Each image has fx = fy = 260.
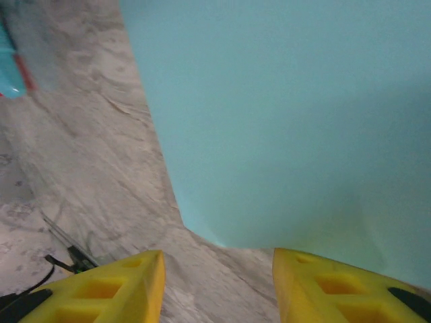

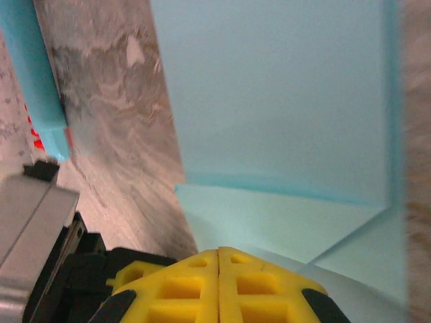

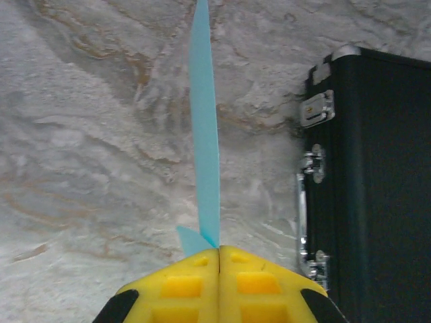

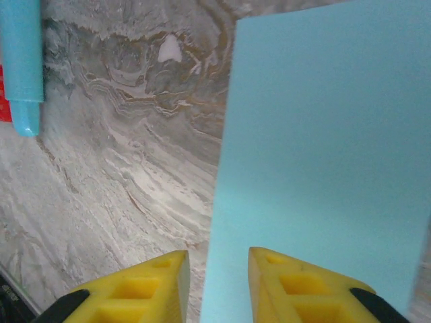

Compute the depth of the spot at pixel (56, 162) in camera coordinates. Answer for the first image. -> 28.8 centimeters.
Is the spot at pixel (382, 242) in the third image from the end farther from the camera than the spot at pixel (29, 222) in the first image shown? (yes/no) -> No.
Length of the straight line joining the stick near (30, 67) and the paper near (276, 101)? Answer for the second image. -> 27.8 centimeters.
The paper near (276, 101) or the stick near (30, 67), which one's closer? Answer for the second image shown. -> The paper.
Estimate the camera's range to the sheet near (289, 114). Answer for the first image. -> 7.0 centimeters.
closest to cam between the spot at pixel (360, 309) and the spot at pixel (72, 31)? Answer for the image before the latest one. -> The spot at pixel (360, 309).
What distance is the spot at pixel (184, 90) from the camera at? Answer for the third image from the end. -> 12.9 centimeters.
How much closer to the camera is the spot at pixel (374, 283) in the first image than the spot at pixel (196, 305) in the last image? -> 10.6 centimeters.
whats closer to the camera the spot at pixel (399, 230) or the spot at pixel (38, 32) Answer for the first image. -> The spot at pixel (399, 230).
